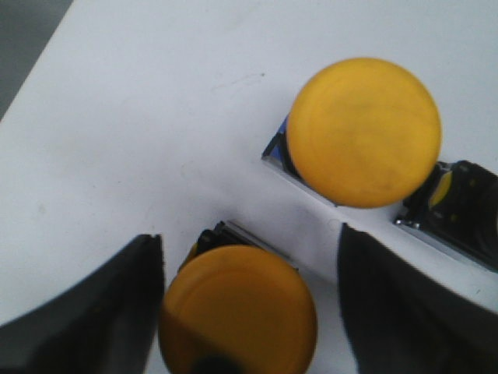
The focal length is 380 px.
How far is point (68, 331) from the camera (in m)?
0.07
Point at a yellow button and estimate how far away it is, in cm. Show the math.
Location: (237, 312)
Edges: (163, 309), (314, 309)
Span in the image = 314 - 163 = 151 px
Real span ≈ 3.7 cm
Distance from the camera = focal length × real span / span in the image = 380 × 3.7 / 151 = 9.3 cm
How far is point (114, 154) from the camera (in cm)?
16.9
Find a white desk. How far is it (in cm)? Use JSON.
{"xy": [125, 132], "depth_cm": 17.0}
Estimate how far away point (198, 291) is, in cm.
9.1
